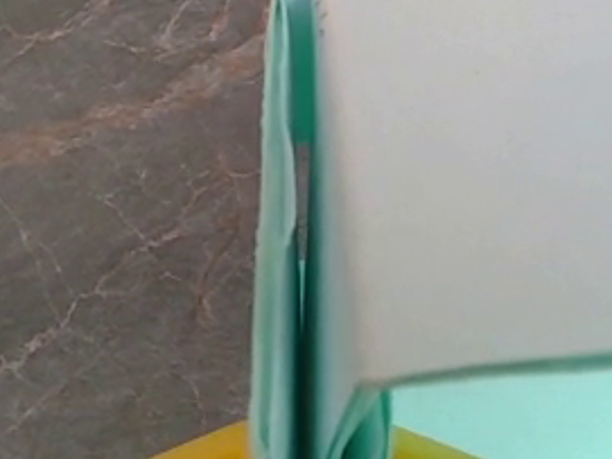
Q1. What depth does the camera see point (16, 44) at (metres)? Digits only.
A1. 0.232

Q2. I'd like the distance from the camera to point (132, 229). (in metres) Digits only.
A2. 0.217

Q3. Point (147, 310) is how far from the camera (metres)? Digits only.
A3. 0.210

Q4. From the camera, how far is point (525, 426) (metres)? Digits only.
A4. 0.152

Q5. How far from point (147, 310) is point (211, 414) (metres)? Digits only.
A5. 0.028

